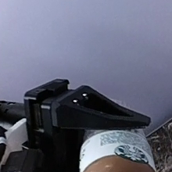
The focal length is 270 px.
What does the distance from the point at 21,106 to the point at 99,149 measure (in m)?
0.115

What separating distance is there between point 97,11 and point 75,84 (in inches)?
7.44

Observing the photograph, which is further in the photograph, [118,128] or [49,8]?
[49,8]

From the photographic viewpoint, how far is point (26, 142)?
23.3 centimetres

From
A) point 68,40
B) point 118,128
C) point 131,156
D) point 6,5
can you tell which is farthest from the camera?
point 68,40

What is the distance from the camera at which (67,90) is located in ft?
0.826

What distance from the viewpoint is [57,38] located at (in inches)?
24.45

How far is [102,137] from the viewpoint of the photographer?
0.653ft

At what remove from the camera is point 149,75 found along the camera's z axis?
2.359ft

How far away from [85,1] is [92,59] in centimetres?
14.3

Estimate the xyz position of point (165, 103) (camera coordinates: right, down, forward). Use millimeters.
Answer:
(233, 54, 767)

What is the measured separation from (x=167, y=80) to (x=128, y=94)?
124mm

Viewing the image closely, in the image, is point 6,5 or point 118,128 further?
point 6,5

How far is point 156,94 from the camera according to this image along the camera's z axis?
74.6 centimetres

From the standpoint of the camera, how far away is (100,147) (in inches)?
7.18

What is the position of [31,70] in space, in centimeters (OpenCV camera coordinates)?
(-13.0, -3.4, 63.3)

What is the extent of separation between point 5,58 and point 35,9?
130mm

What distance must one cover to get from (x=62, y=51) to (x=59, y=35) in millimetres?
38

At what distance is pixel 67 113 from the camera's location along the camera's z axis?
0.705 feet

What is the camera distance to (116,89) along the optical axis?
70.7 cm

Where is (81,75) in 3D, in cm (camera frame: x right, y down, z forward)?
(-1.1, -2.6, 66.9)

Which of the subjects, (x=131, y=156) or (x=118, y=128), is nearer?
(x=131, y=156)

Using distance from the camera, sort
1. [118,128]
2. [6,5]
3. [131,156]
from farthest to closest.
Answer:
[6,5] > [118,128] > [131,156]
